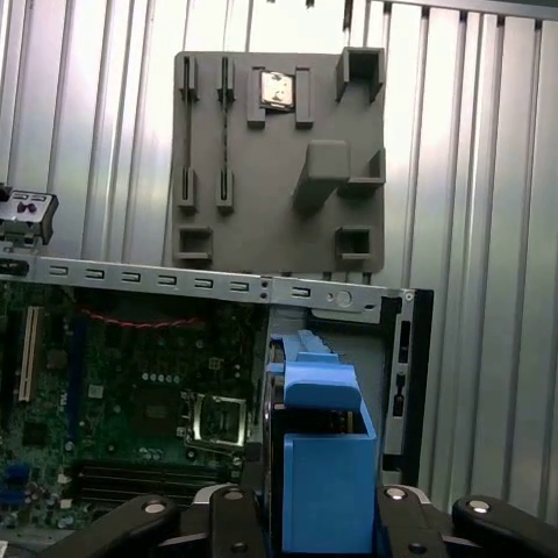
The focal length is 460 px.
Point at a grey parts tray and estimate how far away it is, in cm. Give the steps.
Location: (277, 171)
Edge pixels: (172, 160), (384, 160)
Span in the image = 384 - 172 = 212 px
Physical span ≈ 20.2 cm
Depth = focal length × physical span / span in the image = 460 × 20.2 / 212 = 43.8 cm
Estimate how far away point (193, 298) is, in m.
0.297
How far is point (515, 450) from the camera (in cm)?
46.2
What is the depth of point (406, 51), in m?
0.470
